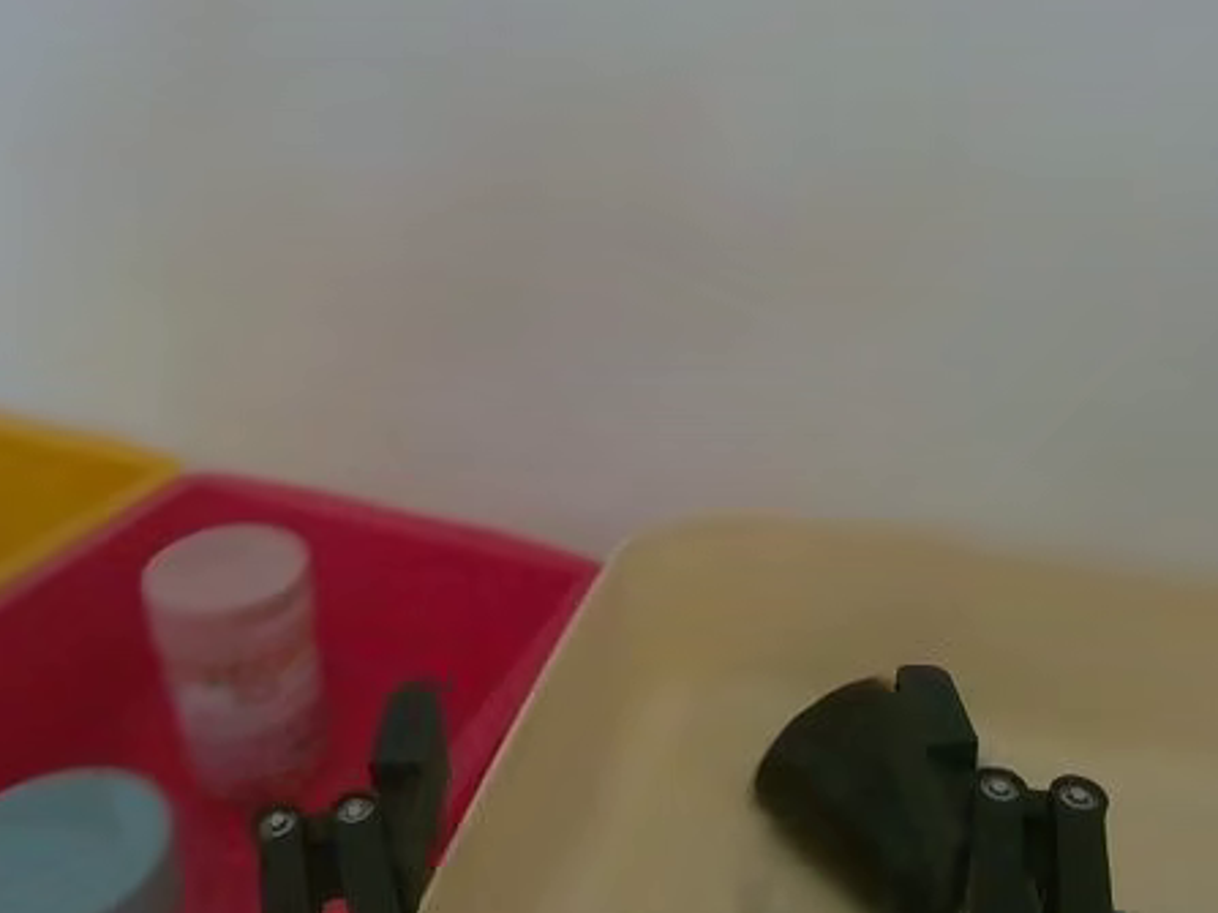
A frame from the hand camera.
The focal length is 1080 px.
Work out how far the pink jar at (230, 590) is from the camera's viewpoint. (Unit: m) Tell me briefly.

The pink jar at (230, 590) sits 0.325 m from the camera.

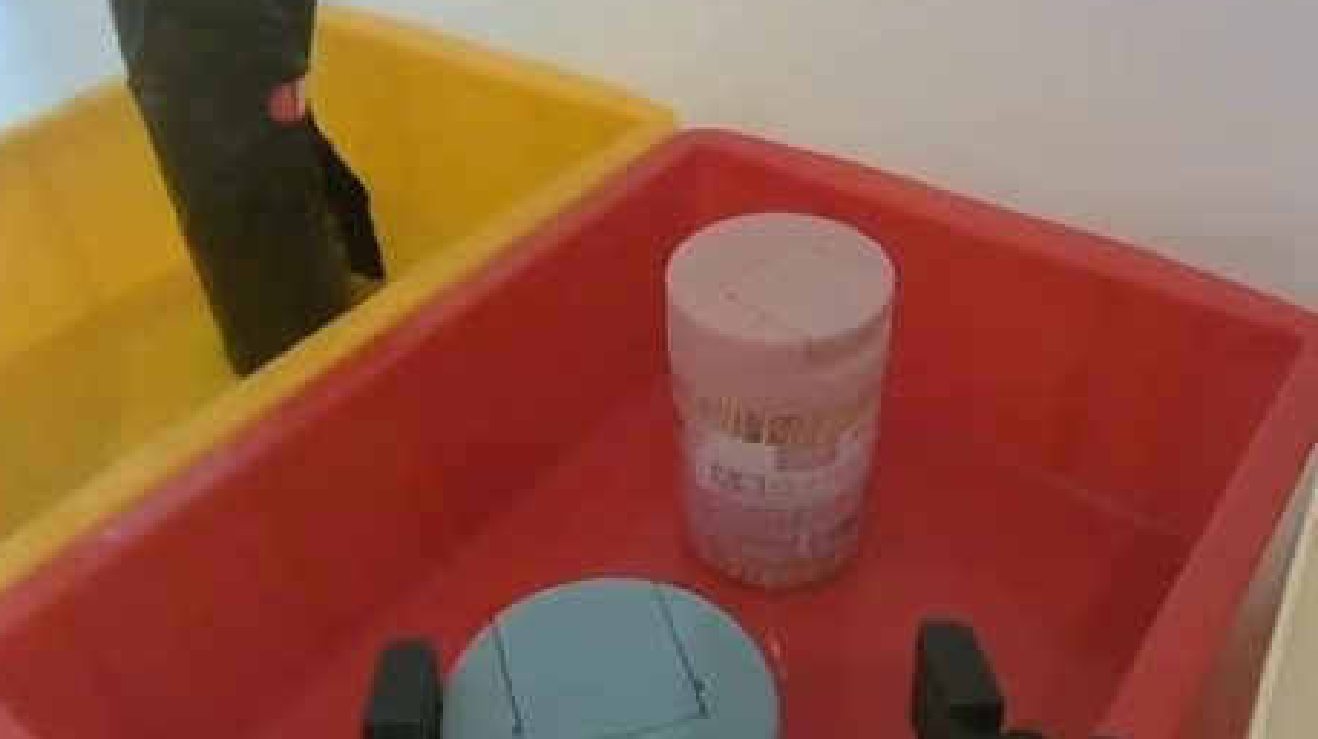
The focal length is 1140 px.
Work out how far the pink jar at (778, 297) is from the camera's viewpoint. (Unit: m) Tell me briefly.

The pink jar at (778, 297) sits 0.238 m from the camera.

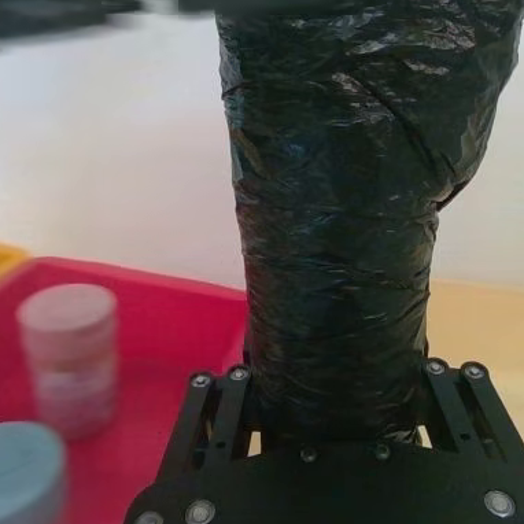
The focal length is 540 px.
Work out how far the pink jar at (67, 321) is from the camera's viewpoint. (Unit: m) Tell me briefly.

The pink jar at (67, 321) sits 0.295 m from the camera.

